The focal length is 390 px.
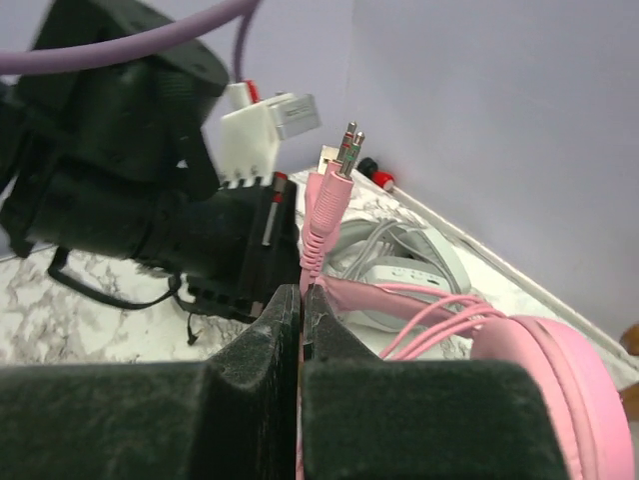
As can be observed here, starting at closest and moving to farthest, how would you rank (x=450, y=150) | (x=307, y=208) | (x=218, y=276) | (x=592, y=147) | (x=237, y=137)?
1. (x=307, y=208)
2. (x=218, y=276)
3. (x=237, y=137)
4. (x=592, y=147)
5. (x=450, y=150)

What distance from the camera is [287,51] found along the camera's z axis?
0.67m

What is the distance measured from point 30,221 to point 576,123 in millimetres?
539

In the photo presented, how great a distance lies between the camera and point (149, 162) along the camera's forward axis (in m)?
0.18

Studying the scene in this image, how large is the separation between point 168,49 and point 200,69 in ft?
0.05

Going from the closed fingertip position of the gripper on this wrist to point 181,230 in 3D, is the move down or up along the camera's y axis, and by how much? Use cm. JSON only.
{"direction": "up", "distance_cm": 2.6}

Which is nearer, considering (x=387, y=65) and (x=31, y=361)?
(x=31, y=361)

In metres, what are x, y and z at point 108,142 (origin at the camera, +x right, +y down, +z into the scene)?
(-0.091, -0.043, 0.165)

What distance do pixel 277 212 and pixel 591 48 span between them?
1.365 feet

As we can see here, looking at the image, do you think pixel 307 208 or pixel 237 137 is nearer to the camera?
pixel 307 208

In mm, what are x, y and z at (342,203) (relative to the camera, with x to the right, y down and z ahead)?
(7, -13, 127)

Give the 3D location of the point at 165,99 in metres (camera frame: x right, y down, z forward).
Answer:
(-0.064, -0.058, 0.158)

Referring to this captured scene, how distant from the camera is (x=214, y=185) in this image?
193 mm

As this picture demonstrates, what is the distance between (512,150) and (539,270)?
0.589 feet

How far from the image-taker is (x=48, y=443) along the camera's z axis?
0.03 meters

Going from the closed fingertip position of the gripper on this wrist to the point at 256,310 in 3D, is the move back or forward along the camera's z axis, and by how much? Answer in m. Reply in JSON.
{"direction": "forward", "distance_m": 0.089}

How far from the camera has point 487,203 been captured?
0.61 m

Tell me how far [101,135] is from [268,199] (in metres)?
0.10

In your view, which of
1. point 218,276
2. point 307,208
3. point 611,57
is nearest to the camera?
point 307,208

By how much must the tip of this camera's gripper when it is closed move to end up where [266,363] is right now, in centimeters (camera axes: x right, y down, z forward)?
(-0.5, 0.4, -7.4)

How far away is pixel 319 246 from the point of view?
0.13m

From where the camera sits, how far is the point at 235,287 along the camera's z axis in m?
0.24

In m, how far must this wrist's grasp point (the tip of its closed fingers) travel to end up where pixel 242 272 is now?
0.09

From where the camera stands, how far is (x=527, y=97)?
0.50m

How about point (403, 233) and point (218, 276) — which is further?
point (403, 233)

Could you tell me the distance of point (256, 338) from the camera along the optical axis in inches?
3.61

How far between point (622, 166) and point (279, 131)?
0.41 meters
